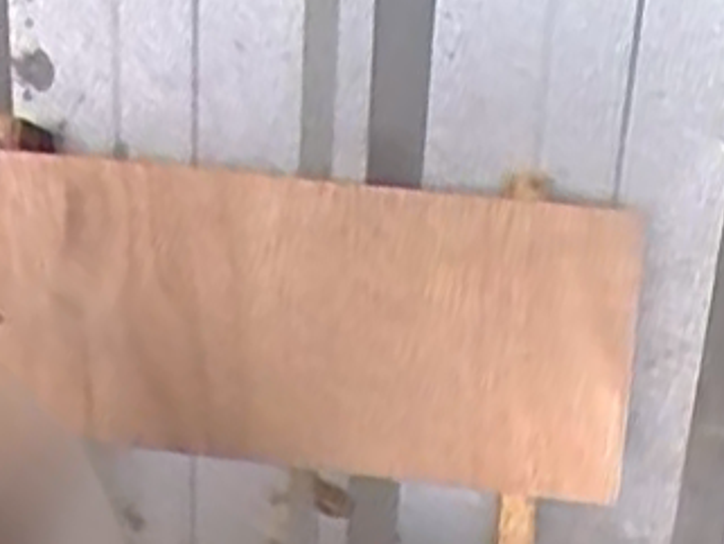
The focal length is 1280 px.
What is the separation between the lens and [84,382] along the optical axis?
0.710 meters

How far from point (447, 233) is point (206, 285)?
135mm

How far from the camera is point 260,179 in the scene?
2.304 ft

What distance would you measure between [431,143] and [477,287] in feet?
0.330

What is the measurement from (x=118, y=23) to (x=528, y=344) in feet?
0.982

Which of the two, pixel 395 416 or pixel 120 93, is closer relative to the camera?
pixel 395 416

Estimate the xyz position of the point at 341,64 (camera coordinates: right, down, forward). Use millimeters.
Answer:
(-11, -115, 709)

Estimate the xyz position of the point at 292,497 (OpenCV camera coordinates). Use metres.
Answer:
(-0.045, 0.145, 0.823)

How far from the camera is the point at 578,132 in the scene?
720 mm

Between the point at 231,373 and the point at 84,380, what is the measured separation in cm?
8.3

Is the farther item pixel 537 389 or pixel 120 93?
pixel 120 93

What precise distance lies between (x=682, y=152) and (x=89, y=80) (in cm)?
34.5

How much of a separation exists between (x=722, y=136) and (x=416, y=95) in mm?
171

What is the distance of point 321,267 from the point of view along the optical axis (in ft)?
2.259

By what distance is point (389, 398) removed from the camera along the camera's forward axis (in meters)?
0.680

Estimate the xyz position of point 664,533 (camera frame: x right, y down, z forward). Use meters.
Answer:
(0.188, 0.163, 0.784)

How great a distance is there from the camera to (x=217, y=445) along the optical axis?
699 millimetres

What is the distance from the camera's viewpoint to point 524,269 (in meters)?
0.671

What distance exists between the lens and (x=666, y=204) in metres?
0.714

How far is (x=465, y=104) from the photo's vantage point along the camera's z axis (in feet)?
2.362
